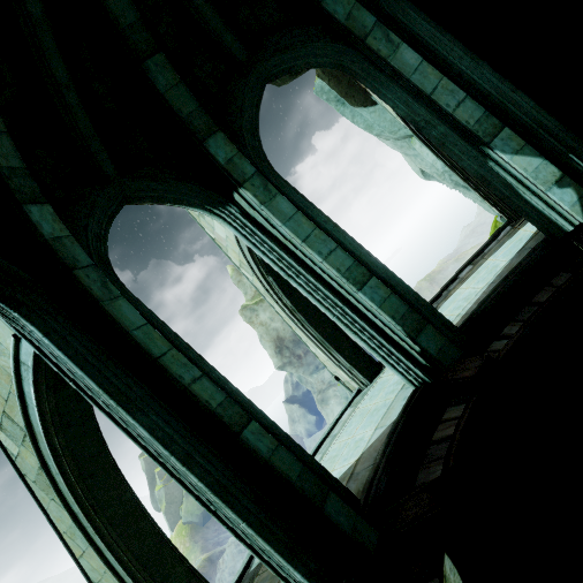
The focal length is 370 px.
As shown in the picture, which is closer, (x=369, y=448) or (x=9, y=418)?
(x=9, y=418)

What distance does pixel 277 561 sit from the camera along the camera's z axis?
3.70 meters

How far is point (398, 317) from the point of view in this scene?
5.98m

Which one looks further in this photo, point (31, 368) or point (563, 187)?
point (563, 187)

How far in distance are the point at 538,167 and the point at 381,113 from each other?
4.78 meters

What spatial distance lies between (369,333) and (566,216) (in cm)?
371

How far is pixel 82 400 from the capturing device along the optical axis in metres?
5.10

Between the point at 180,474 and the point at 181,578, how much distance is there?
2784 mm

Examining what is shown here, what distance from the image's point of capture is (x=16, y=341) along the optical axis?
14.3 feet

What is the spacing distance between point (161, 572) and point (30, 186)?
18.1 ft

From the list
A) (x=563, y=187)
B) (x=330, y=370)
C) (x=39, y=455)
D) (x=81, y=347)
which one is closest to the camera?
(x=81, y=347)

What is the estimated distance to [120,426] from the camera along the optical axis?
13.6ft

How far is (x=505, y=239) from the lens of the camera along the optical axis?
8.84m

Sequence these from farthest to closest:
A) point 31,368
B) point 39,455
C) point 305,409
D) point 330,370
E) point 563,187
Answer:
1. point 305,409
2. point 330,370
3. point 563,187
4. point 39,455
5. point 31,368

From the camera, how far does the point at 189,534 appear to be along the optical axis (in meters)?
57.9

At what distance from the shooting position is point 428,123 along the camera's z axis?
6.42 m

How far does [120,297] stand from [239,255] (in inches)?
177

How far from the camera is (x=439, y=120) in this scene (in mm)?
6269

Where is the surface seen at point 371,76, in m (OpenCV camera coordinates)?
(1.41, -3.68, 6.55)

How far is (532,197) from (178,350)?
19.8 feet

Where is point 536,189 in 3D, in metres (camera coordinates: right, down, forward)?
(4.02, -1.64, 6.00)

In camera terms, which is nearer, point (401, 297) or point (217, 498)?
point (217, 498)

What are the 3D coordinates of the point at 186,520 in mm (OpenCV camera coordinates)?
(-17432, 38407, 60012)
